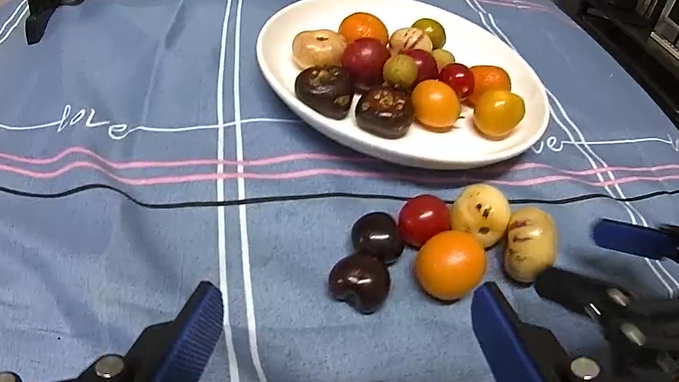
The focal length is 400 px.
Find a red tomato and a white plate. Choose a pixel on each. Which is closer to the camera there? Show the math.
Red tomato: pixel (423, 219), depth ≈ 22.6 cm
White plate: pixel (534, 137), depth ≈ 27.5 cm
Compare the depths: 22.6 < 27.5
Closer: red tomato
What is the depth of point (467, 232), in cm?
21.4
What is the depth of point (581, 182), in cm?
29.1
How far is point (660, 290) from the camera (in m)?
0.230
